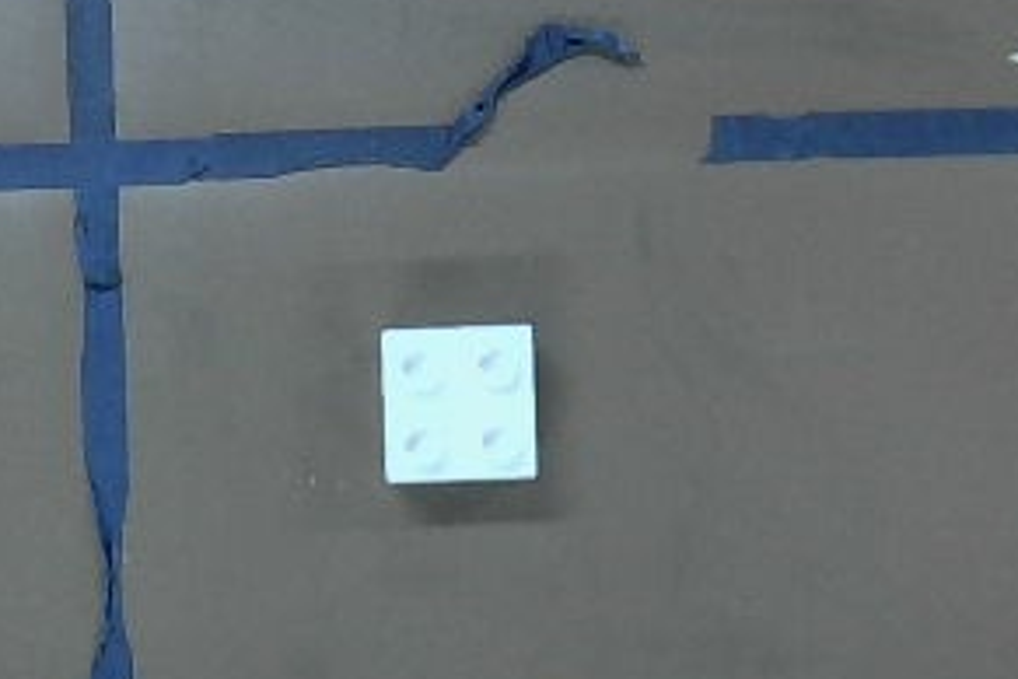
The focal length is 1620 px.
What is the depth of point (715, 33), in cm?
35.3
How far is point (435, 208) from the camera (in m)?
0.357
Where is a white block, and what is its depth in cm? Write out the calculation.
Pixel: (453, 383)
Edge pixels: (460, 327), (460, 481)
Size in pixels = 481 − 327 = 154 px
Actual size ≈ 3.2 cm
Depth = focal length × actual size / size in pixels = 1620 × 3.2 / 154 = 33.7 cm
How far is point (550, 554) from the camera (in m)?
0.359
